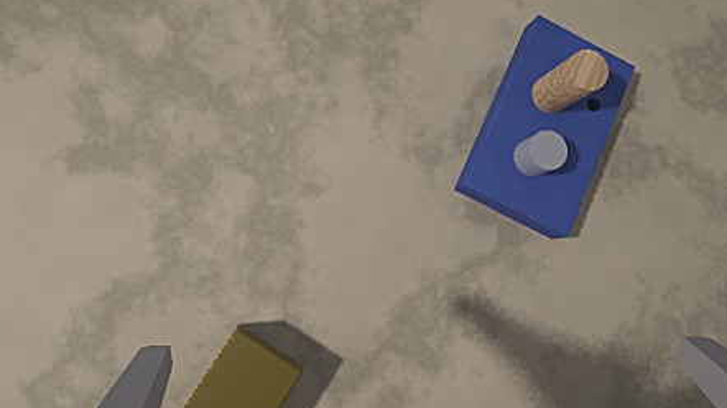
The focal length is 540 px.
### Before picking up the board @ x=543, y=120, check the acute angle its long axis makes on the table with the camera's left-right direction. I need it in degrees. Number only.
65

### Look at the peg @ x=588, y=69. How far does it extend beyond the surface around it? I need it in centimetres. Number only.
2.7

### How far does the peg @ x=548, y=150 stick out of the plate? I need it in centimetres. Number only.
1.3

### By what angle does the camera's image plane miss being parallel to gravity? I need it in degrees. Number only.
76

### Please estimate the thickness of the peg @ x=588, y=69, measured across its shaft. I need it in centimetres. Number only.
1.6

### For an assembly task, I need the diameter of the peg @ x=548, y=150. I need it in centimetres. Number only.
1.6

